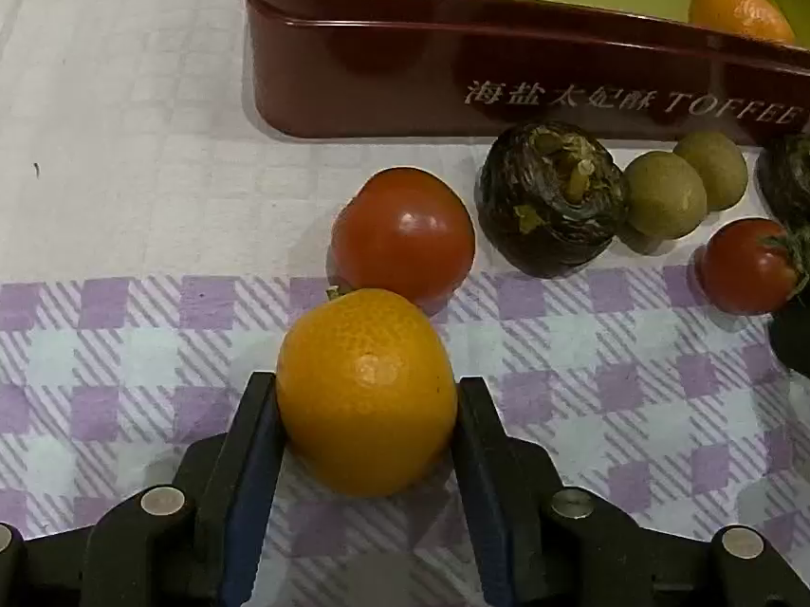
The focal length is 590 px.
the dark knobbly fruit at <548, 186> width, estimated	3.8 cm
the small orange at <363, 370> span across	3.3 cm
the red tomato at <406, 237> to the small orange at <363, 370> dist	3.2 cm
